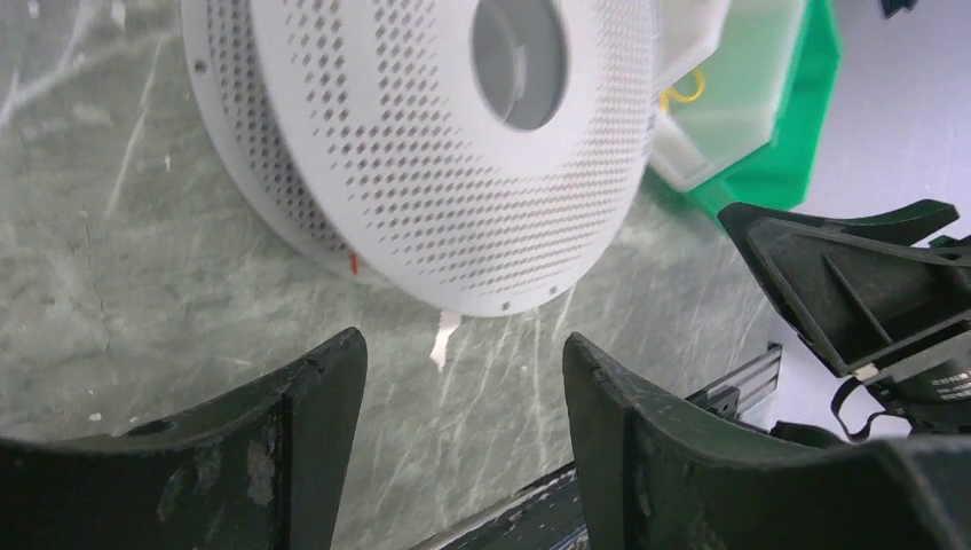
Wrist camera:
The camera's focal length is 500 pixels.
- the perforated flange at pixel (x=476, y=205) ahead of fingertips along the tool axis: 0.051 m
